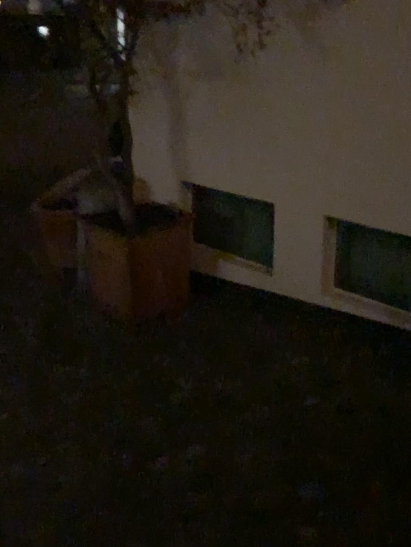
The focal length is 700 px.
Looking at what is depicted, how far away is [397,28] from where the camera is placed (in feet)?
9.77

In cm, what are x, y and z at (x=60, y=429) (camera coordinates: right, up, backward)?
(-59, -63, -291)

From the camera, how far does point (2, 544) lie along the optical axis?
223 cm

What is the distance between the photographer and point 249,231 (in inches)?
159

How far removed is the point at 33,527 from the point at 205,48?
2.69m

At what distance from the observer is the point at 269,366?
3.38 meters

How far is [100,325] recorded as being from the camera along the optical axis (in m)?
4.07

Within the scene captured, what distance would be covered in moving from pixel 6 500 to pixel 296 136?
2158 millimetres

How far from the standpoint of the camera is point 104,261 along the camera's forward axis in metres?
3.98

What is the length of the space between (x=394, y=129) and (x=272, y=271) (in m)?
1.16

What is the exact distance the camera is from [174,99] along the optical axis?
418 centimetres

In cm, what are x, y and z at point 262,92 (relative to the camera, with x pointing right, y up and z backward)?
(30, 96, -366)

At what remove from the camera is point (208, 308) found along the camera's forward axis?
4159mm

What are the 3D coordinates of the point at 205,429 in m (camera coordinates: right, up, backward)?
(0.00, -0.62, -2.87)

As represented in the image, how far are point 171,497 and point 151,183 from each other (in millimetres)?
2478

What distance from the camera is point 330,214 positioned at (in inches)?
139
